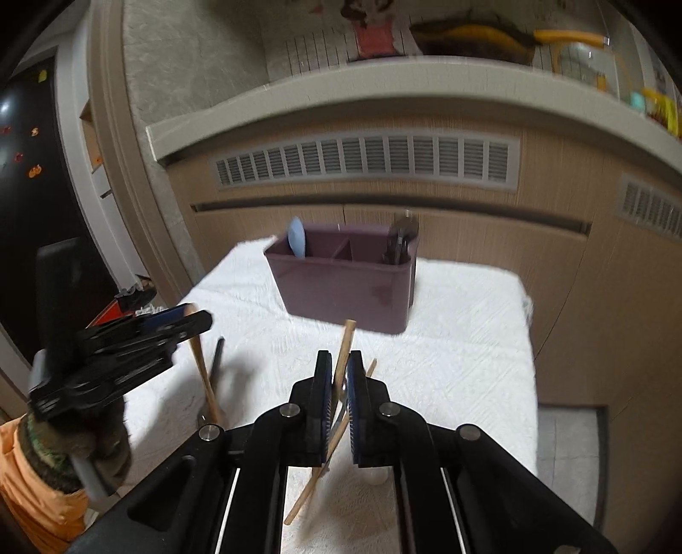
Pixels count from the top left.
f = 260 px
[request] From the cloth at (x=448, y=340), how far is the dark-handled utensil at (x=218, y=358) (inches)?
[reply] approx. 12.2 inches
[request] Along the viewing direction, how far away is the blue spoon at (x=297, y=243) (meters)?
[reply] approx. 0.352 meters
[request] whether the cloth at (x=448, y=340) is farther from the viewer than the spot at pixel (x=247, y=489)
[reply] yes
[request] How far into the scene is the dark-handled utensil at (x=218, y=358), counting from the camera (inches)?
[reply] approx. 13.1 inches
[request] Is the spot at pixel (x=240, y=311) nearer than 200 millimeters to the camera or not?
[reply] no
